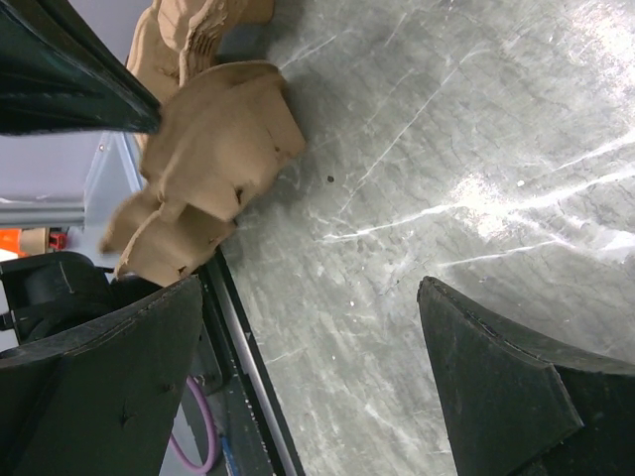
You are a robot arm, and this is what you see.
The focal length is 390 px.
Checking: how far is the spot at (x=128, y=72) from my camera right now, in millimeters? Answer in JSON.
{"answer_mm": 200}
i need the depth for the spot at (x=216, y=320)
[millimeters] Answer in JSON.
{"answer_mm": 374}
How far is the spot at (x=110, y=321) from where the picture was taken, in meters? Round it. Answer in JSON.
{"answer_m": 0.10}
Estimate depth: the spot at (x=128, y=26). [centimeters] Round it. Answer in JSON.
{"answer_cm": 44}
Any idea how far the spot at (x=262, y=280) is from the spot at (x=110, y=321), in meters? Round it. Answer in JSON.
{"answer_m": 0.23}
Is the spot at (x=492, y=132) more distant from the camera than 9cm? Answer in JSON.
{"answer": true}
